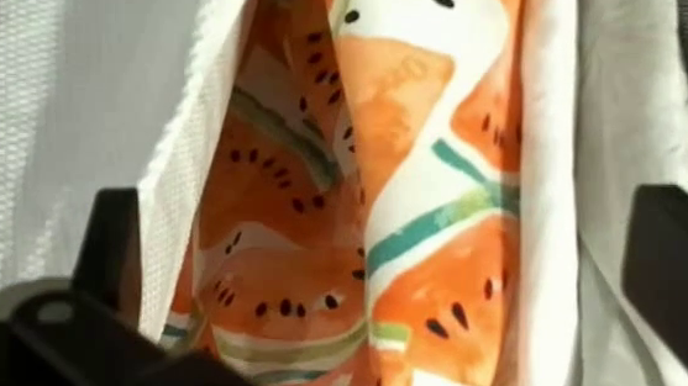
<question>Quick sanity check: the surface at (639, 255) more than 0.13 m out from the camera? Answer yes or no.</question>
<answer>Yes</answer>
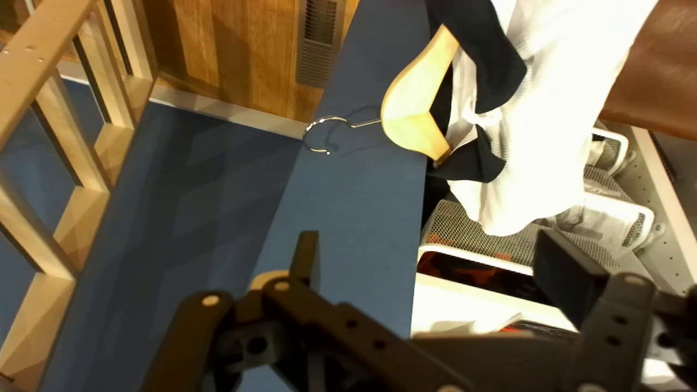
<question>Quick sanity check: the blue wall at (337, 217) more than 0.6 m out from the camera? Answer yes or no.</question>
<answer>No</answer>
